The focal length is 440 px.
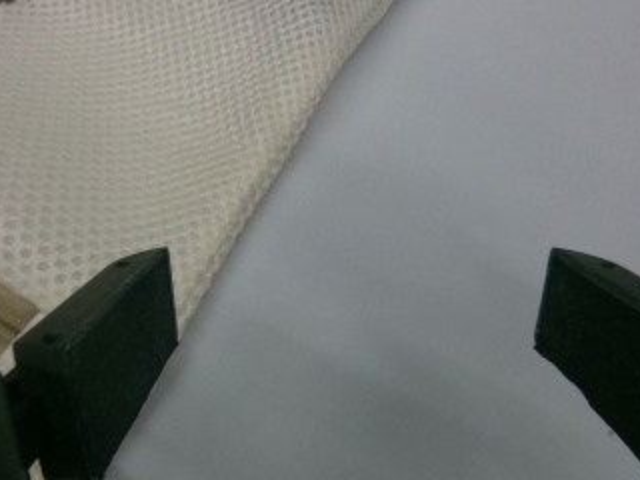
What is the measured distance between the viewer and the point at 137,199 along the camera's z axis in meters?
0.13

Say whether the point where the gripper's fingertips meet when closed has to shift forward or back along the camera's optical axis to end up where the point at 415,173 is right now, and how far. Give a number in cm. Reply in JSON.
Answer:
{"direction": "forward", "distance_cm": 4.5}

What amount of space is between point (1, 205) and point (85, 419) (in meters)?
0.06

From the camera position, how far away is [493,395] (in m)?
0.12

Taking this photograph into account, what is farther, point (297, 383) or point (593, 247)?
point (593, 247)

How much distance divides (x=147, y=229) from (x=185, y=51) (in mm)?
75

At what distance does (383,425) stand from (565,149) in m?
0.14

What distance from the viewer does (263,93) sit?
15.2 cm

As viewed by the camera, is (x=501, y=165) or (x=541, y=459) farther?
(x=501, y=165)

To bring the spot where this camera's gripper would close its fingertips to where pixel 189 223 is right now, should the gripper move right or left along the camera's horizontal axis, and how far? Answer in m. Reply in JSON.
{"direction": "left", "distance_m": 0.047}

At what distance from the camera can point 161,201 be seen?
0.431 feet

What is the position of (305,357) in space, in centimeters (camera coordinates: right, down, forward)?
(-0.4, 3.2, 11.8)

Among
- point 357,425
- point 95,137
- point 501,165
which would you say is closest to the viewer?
point 357,425

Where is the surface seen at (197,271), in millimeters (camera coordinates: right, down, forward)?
(-34, 9, 121)

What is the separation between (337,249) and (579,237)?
0.09m

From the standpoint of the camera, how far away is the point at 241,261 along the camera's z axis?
0.417 feet

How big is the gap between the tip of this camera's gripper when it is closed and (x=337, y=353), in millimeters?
26

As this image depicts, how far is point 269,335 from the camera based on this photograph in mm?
119

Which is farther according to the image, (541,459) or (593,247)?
(593,247)

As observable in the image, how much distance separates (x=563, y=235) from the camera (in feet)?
0.51

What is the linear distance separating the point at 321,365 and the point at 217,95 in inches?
3.90

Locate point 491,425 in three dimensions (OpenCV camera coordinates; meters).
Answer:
(0.047, 0.051, 0.119)

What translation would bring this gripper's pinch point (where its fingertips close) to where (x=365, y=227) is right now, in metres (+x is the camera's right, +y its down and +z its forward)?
(0.006, -0.011, 0.029)

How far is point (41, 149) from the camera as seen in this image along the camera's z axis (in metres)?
0.13

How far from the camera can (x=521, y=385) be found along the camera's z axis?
126 millimetres

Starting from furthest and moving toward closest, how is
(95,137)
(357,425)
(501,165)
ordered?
(501,165) > (95,137) > (357,425)
